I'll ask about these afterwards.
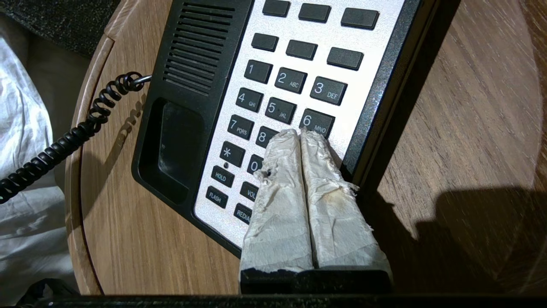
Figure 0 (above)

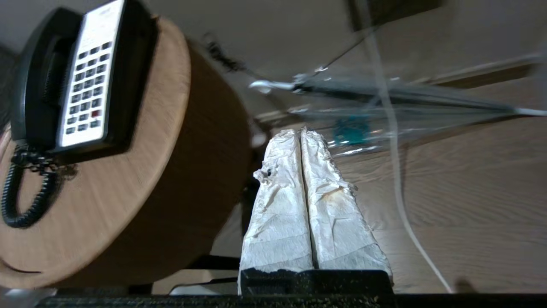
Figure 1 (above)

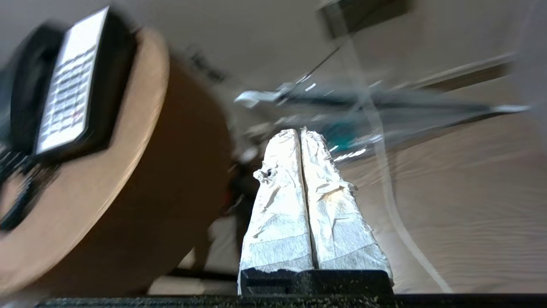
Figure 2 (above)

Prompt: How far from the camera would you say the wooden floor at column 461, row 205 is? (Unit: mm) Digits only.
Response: 667

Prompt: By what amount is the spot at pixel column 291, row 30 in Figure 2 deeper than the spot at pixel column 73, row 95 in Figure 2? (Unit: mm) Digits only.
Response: 266

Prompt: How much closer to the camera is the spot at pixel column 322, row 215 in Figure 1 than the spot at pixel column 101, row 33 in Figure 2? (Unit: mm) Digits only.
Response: 277

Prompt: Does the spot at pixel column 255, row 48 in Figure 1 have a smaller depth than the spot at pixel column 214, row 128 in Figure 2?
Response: nope

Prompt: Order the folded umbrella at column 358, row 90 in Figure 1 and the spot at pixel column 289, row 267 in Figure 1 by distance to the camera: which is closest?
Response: spot at pixel column 289, row 267 in Figure 1

